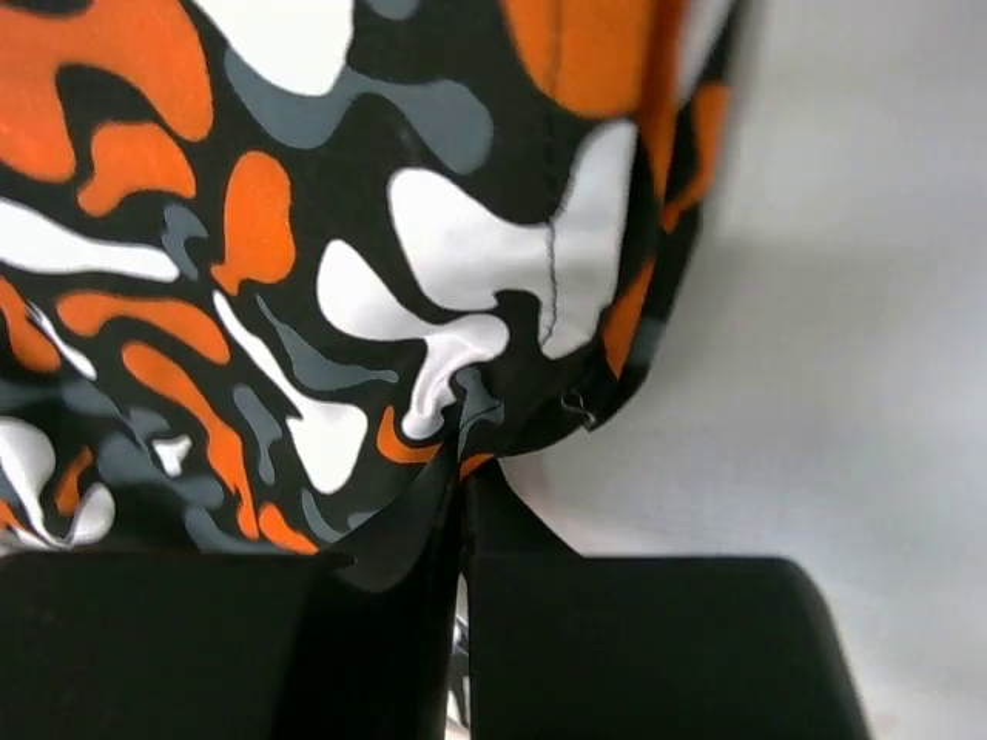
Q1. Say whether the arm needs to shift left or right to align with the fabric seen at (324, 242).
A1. left

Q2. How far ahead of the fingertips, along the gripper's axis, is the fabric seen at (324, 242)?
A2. 0.5 in

